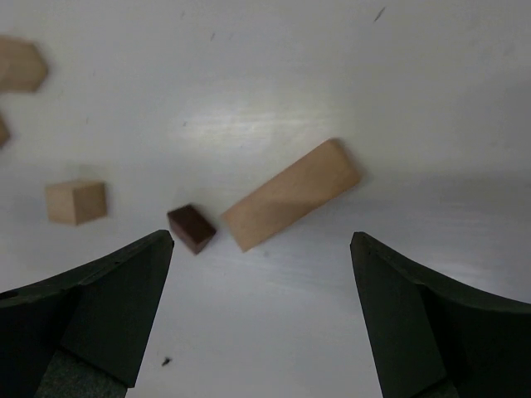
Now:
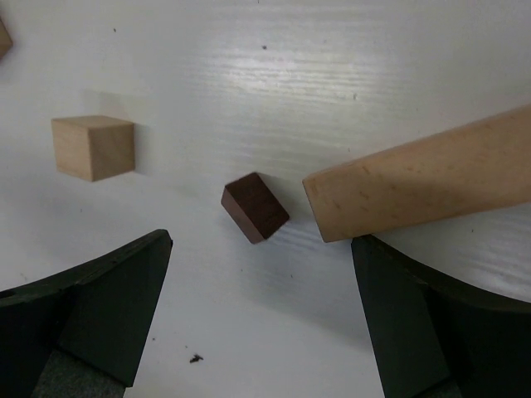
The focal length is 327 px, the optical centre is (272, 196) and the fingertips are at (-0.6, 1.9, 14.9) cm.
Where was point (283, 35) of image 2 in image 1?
[195, 115]
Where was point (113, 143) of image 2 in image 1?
[89, 197]
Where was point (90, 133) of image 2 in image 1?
[73, 192]
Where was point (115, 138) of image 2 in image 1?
[91, 194]
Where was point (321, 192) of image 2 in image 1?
[233, 220]
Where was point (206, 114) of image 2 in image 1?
[152, 170]
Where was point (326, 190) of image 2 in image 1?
[236, 217]
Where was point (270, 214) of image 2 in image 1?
[203, 228]
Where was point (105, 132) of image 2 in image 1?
[84, 190]
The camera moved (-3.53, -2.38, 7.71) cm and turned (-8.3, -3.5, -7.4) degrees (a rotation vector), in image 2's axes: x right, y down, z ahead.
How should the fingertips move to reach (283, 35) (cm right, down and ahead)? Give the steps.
Match in image 1: (195, 115)
Lens distortion: small
Corrected for the turn = (195, 115) rotated by (8.3, 3.5, 7.4) degrees = (227, 55)
Disparity in x = 227 − 283 = -56 px
Pixels from centre = 227 − 272 = -45 px
Depth = (focal length × move right − pixels from centre × move ahead) ÷ disparity = (327 × (-3.53) − (-45) × 7.71) ÷ (-56) = (-1154.31 − (-346.95)) ÷ (-56) = -807.36 ÷ (-56) = 14.4 cm
Right of the camera = (x − centre x) × depth ÷ focal length = (283 − 272) × 14.4 ÷ 327 = 0.5 cm
Down from the camera = (y − centre y) × depth ÷ focal length = (35 − 196) × 14.4 ÷ 327 = -7.1 cm
From the fingertips = (right, down, depth) − fingertips = (0.5, -7.1, 14.4) − (-0.6, 1.9, 14.9) = (1.1, -9.0, -0.5) cm
Would closing now pinch that exact spot? no
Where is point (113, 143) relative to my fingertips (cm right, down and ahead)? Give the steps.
Match in image 1: (89, 197)
Lens distortion: small
Corrected for the turn = (89, 197) rotated by (8.3, 3.5, 7.4) degrees = (116, 128)
Disparity in y = 128 − 143 = -15 px
Pixels from centre = 128 − 196 = -68 px
Depth = (focal length × move down − pixels from centre × move ahead) ÷ disparity = (327 × (-2.38) − (-68) × 7.71) ÷ (-15) = (-778.26 − (-524.28)) ÷ (-15) = -253.98 ÷ (-15) = 16.9 cm
Right of the camera = (x − centre x) × depth ÷ focal length = (113 − 272) × 16.9 ÷ 327 = -8.2 cm
Down from the camera = (y − centre y) × depth ÷ focal length = (143 − 196) × 16.9 ÷ 327 = -2.7 cm
From the fingertips = (right, down, depth) − fingertips = (-8.2, -2.7, 16.9) − (-0.6, 1.9, 14.9) = (-7.6, -4.6, 2.0) cm
Would closing now pinch that exact spot? no
